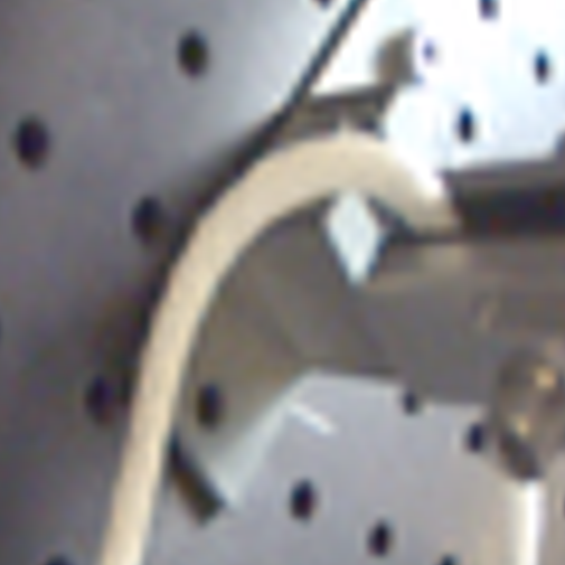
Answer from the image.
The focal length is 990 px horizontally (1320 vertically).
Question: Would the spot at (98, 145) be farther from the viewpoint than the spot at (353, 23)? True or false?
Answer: false

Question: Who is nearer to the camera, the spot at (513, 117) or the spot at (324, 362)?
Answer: The spot at (324, 362) sits closer.

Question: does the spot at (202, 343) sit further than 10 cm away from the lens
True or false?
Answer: true

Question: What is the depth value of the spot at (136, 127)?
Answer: Roughly 16.7 cm.

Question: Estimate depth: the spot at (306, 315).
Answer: About 17.8 cm.

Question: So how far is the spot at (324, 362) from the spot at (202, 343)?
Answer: 2.5 cm

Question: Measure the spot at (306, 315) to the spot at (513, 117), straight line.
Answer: About 8.6 cm apart.

